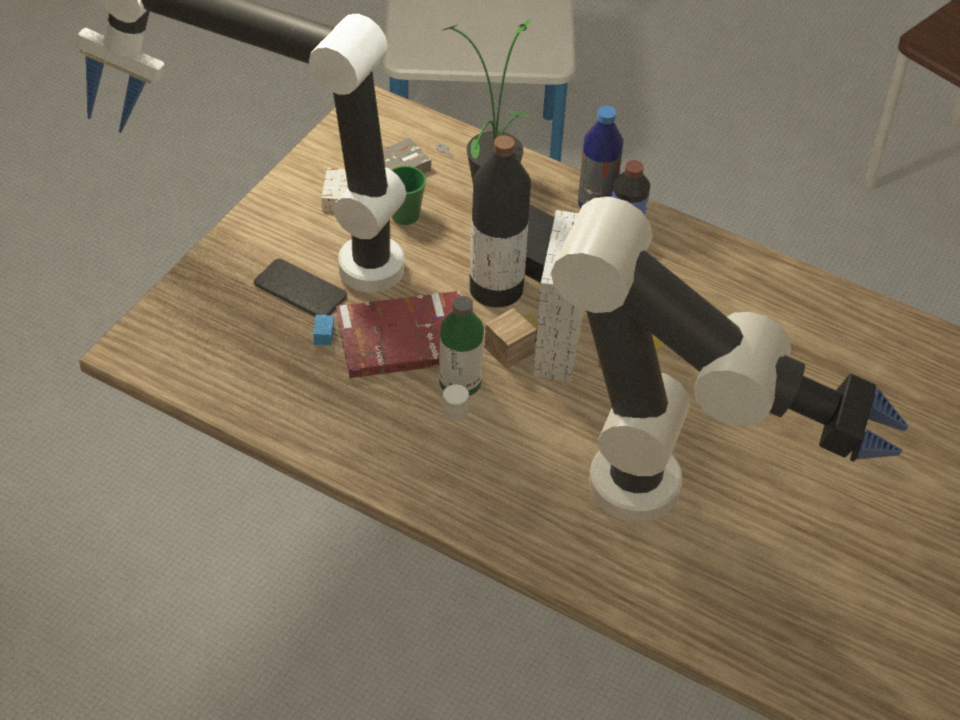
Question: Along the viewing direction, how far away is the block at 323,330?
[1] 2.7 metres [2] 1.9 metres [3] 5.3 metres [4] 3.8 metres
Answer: [1]

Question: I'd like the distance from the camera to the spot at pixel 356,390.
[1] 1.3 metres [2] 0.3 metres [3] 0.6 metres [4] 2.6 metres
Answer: [4]

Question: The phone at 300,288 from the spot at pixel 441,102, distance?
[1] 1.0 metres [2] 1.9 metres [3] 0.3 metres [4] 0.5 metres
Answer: [2]

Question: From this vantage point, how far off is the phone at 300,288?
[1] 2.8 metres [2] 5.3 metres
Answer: [1]

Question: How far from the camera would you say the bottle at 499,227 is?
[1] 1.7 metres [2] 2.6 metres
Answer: [2]

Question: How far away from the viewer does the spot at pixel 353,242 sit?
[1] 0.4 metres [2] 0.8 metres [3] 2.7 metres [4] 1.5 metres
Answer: [3]

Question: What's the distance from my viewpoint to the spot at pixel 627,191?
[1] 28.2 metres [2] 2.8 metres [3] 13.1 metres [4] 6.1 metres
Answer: [2]

